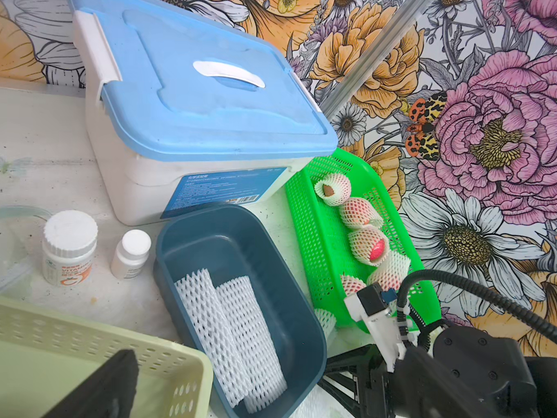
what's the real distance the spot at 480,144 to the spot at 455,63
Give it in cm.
Approx. 19.1 cm

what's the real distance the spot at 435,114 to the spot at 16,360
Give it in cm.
Approx. 85.6 cm

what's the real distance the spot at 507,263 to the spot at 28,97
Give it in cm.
Approx. 94.8 cm

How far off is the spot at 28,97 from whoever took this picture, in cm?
Approx. 38.6 cm

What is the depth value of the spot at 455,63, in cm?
Approx. 66.1 cm

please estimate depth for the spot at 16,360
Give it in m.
Approx. 0.242 m

